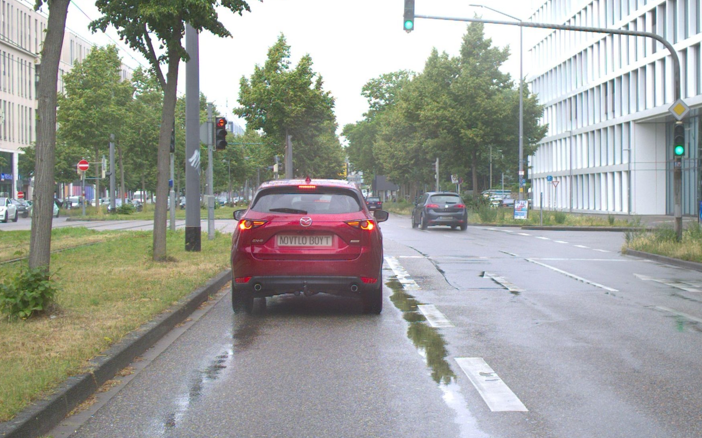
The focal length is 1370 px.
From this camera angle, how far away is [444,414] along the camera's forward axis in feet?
30.5

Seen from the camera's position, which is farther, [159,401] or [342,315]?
[342,315]

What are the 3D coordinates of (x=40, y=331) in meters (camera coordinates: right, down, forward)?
(-2.95, 1.07, 13.04)

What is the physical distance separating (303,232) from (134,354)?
4.41 m

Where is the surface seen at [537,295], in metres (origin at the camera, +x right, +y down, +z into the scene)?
(2.74, 1.12, 20.06)

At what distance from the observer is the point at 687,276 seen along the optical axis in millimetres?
25285

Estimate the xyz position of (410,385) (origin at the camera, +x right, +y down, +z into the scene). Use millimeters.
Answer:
(460, 1273, 10542)

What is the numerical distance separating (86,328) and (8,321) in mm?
1526

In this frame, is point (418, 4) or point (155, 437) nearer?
point (155, 437)

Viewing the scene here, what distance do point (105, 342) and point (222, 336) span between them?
7.74 feet

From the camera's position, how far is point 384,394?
1011 cm

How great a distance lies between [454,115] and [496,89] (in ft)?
9.51

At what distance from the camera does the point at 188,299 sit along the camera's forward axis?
54.1ft

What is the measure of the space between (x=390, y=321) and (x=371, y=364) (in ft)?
13.1

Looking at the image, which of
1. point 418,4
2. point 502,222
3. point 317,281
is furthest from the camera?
point 502,222

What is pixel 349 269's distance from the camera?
51.9ft

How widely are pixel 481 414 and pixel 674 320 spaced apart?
7591 millimetres

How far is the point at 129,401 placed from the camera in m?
9.80

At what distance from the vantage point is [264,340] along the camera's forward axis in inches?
542

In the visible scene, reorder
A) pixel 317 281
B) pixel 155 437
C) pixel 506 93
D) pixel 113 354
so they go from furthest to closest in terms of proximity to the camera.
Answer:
1. pixel 506 93
2. pixel 317 281
3. pixel 113 354
4. pixel 155 437

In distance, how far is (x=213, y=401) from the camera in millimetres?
9769

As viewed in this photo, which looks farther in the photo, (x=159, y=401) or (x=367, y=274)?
(x=367, y=274)

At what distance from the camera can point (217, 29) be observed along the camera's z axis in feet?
86.1
